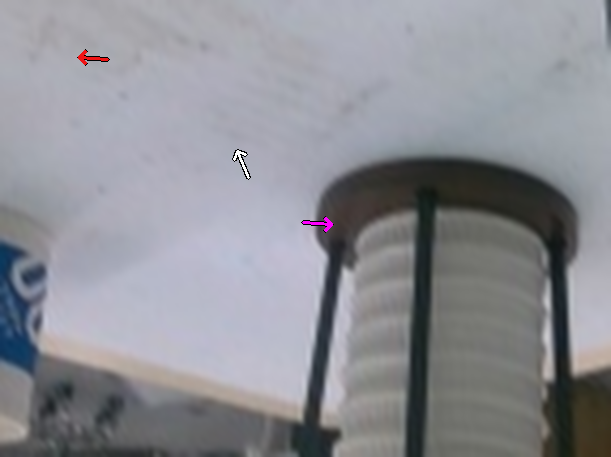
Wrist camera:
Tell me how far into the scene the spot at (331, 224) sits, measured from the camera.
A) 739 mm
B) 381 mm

B) 381 mm

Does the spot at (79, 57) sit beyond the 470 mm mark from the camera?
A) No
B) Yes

A) No

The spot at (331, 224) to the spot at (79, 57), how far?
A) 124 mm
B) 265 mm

A) 124 mm

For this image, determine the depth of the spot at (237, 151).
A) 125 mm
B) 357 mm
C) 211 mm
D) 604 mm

B) 357 mm

